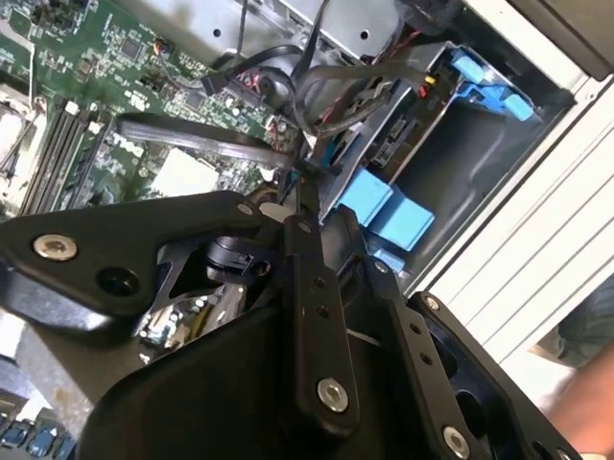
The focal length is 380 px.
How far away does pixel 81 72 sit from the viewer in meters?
0.294

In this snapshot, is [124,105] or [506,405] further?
[124,105]

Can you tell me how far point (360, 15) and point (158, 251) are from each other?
0.202 meters

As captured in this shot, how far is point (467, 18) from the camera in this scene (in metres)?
0.179

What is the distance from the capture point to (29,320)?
0.063m

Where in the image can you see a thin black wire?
(357, 72)

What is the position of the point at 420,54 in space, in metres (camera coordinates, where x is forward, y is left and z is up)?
(0.204, -0.062, 0.095)

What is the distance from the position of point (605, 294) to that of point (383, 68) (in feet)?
2.626

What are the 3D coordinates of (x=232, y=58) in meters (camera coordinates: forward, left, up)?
(0.306, 0.059, 0.138)

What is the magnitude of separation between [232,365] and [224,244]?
1.54 inches

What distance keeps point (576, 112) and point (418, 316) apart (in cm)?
15.3

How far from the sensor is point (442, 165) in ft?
0.872

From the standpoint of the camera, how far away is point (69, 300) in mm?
61

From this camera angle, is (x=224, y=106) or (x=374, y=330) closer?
(x=374, y=330)

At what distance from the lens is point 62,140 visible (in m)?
0.300

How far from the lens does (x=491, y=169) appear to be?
8.61 inches

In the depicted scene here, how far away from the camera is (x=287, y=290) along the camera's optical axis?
0.090 m

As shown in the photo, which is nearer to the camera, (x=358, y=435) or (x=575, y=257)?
(x=358, y=435)
